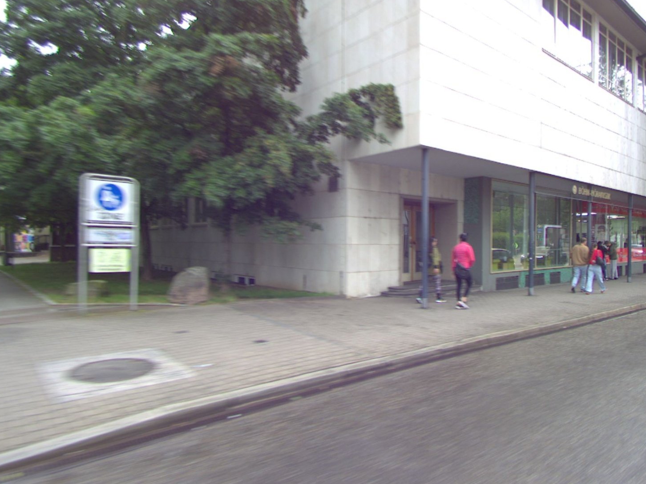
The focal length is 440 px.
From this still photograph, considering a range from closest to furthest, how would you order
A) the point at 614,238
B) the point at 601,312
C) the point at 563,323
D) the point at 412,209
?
the point at 563,323 → the point at 601,312 → the point at 412,209 → the point at 614,238

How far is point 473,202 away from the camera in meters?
14.3

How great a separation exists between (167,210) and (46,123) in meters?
6.44

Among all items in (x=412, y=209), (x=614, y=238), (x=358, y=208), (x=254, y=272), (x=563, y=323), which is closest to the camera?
(x=563, y=323)

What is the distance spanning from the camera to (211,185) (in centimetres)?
869

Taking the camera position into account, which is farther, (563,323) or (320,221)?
(320,221)

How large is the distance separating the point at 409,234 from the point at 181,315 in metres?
8.15

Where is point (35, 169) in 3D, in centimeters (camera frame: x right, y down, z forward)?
(-737, -180, 1162)

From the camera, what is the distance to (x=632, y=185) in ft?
57.9

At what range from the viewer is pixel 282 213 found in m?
11.1

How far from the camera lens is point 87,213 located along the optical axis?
768 centimetres

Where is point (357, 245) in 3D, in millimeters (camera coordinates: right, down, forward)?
(932, 94, 11604)

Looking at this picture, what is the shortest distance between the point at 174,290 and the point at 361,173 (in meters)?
5.47

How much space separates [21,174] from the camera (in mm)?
11986

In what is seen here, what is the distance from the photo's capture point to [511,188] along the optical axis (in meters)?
15.4

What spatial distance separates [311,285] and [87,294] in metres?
5.62

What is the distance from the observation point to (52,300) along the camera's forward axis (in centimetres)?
936

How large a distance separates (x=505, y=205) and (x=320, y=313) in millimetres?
14137

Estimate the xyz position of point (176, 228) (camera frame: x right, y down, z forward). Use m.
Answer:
(-6.89, -0.60, 21.07)

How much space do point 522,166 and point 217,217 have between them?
28.3ft

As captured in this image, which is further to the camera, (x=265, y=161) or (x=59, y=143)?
(x=59, y=143)

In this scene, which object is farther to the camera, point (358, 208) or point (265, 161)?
point (358, 208)

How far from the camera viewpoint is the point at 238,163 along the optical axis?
8921mm
